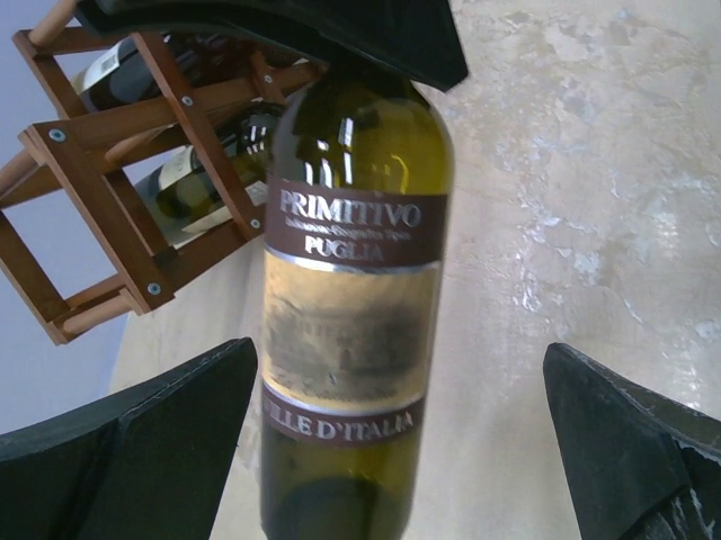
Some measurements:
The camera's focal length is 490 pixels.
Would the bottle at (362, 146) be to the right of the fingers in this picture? no
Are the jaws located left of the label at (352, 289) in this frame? no
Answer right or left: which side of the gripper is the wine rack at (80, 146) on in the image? left
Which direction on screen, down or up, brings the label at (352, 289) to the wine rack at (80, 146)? up
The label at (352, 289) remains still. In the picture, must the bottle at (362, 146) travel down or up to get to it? down
